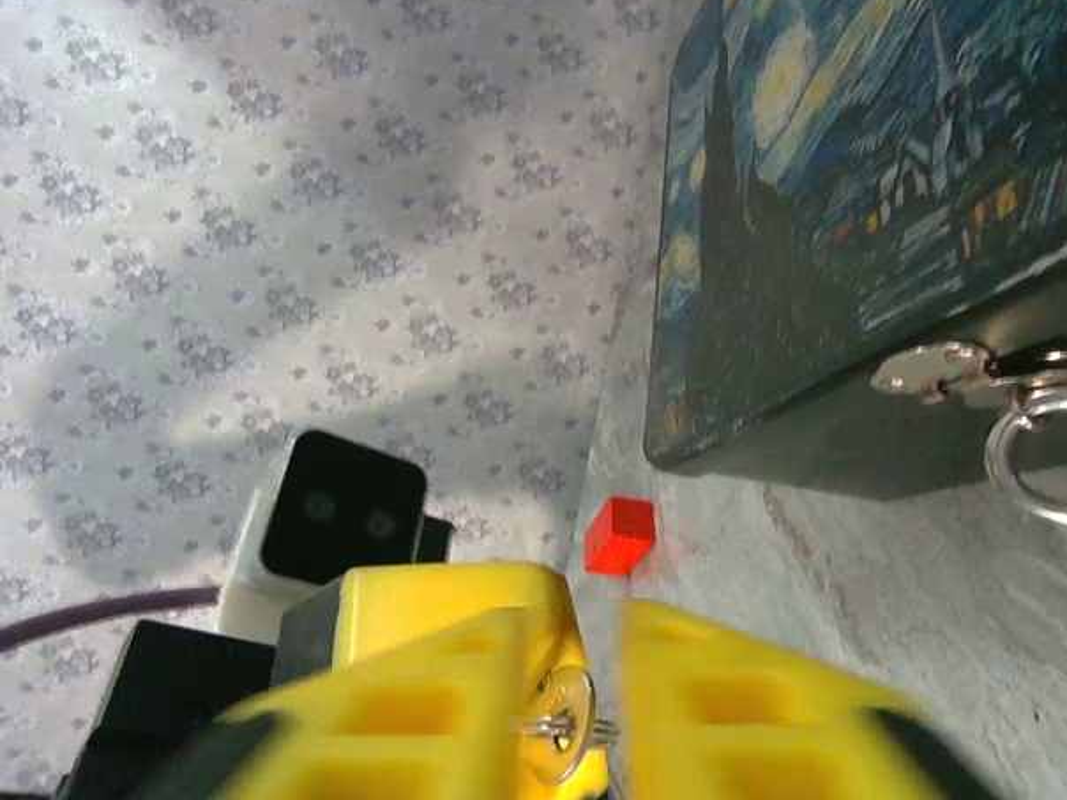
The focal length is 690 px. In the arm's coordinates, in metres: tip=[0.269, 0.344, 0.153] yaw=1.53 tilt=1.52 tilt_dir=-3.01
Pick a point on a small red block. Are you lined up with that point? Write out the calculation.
Small red block: at (622, 534)
Where the gripper would land if lowered straight down: (899, 687)
Offset right in the image ≈ -0.233 m
Offset up in the image ≈ 0.241 m
Image right, in the arm's axes = (cos(yaw), sin(yaw)) = (cos(1.53), sin(1.53)) = (0.041, 0.999)
Image up, in the arm's axes = (-sin(yaw), cos(yaw)) = (-0.999, 0.041)
Move = offset right * image right + offset up * image up = -0.233 * (0.041, 0.999) + 0.241 * (-0.999, 0.041) = (-0.250, -0.223) m
New position = tip + move = (0.269, 0.344) + (-0.250, -0.223) = (0.019, 0.121) m
Length of the move = sqrt((-0.250)^2 + (-0.223)^2) = 0.335 m
Lined up (within 0.02 m)? 0.335 >= 0.02, so no
